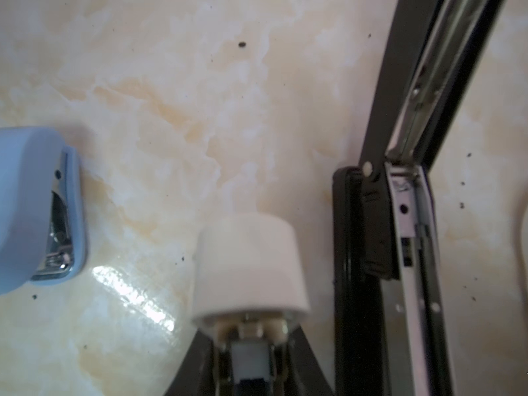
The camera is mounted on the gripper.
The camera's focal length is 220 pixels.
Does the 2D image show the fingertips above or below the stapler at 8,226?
below
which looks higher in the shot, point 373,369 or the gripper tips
the gripper tips
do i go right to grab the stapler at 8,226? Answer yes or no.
no
